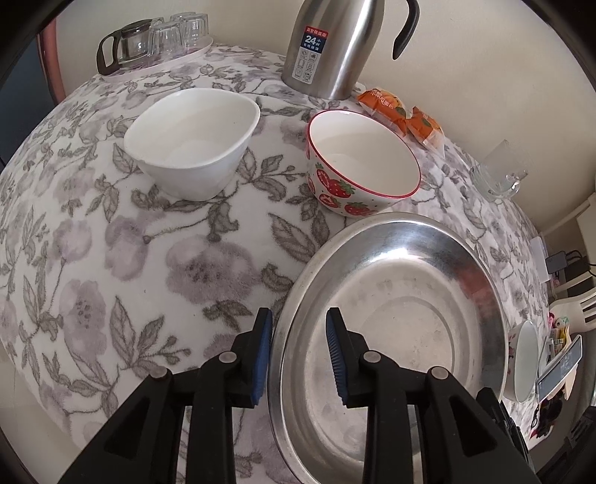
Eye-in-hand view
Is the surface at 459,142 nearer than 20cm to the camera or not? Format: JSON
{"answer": false}

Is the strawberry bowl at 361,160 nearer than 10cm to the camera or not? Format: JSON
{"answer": false}

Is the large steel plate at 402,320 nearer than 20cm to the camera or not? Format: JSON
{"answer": true}

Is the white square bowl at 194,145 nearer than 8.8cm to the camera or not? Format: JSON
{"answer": false}

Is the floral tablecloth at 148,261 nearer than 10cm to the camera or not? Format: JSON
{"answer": false}

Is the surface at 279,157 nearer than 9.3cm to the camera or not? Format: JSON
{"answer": false}

